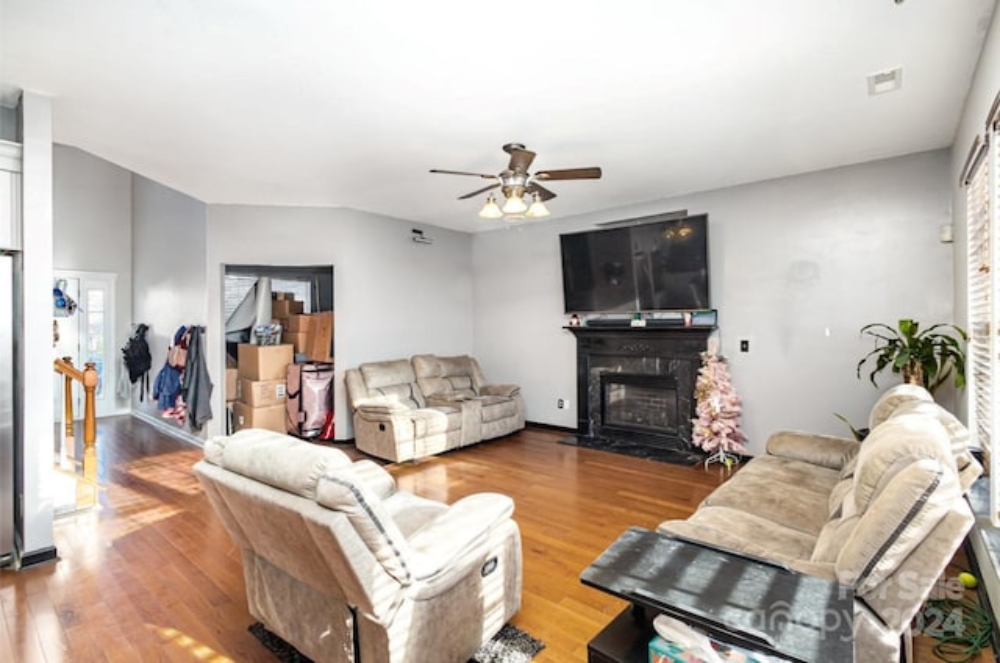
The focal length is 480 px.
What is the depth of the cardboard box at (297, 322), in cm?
616.0
